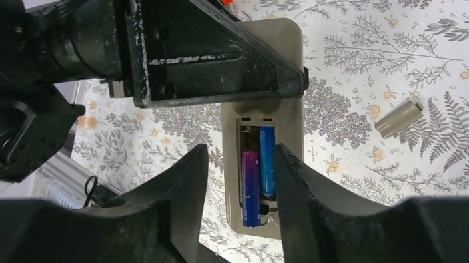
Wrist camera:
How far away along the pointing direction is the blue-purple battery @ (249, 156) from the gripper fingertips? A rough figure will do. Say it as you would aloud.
seven millimetres
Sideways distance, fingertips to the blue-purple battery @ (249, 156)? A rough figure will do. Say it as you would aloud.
six millimetres to the right
